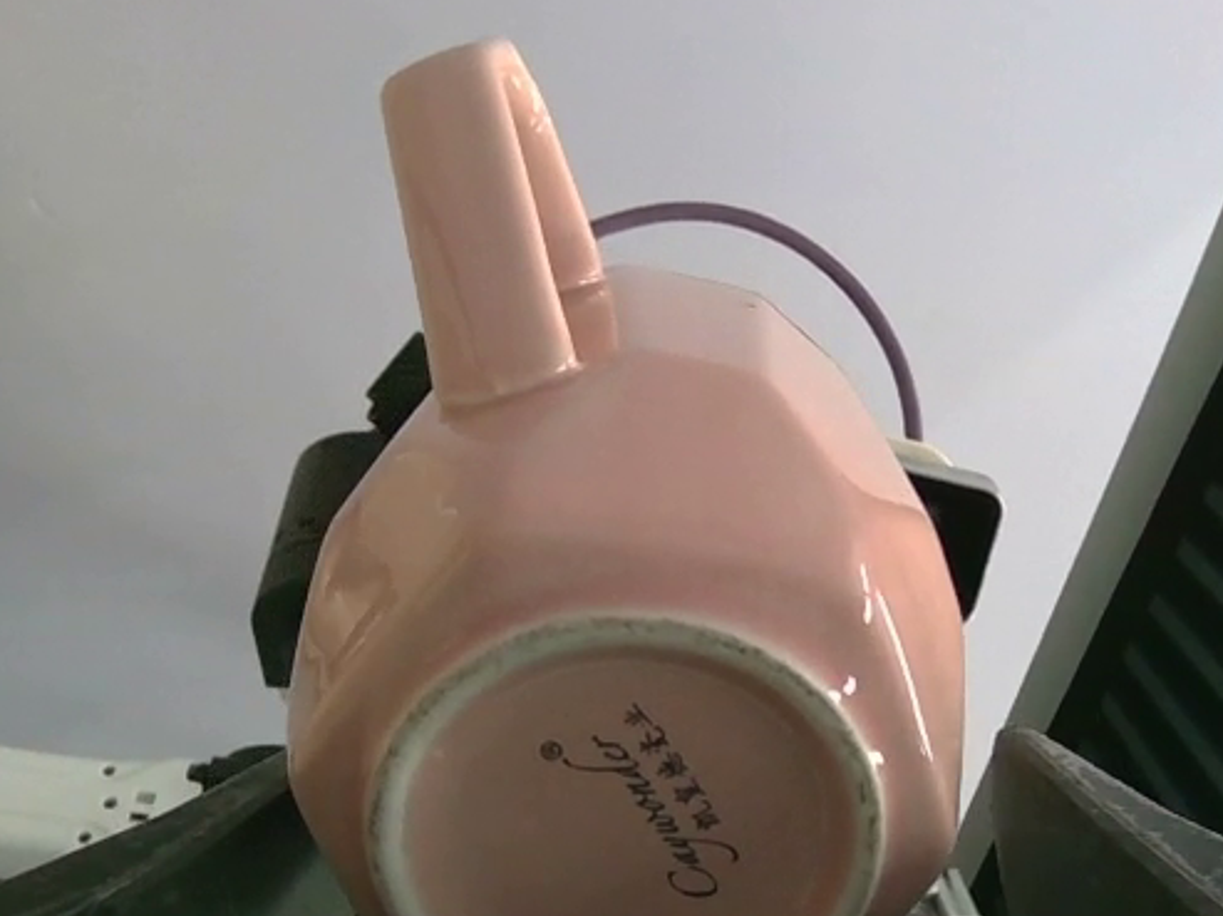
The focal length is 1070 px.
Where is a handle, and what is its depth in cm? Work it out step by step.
Position in the image: (514, 301)
Edge pixels: (466, 45), (528, 387)
Apparent span = √((528 - 466)² + (387 - 45)²) = 348 px
Physical span ≈ 3.5 cm
Distance = focal length × physical span / apparent span = 1070 × 3.5 / 348 = 10.8 cm
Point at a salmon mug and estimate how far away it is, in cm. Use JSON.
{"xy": [631, 666], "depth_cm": 8.8}
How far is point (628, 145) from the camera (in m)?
0.669
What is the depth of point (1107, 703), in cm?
298.2
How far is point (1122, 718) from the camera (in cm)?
293.2
